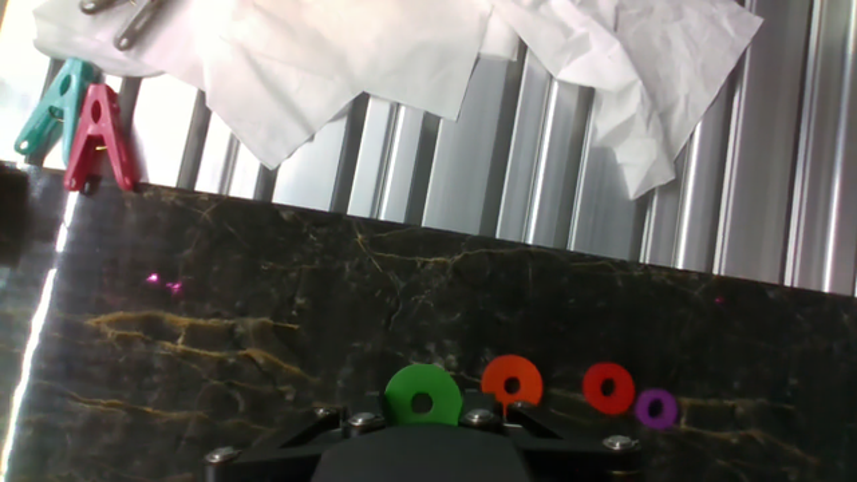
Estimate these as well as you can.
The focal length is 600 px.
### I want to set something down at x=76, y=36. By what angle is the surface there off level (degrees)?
2°.

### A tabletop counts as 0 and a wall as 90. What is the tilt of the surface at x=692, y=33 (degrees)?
2°.

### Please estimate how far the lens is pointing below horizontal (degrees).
83°.

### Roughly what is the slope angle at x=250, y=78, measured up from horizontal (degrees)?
4°.

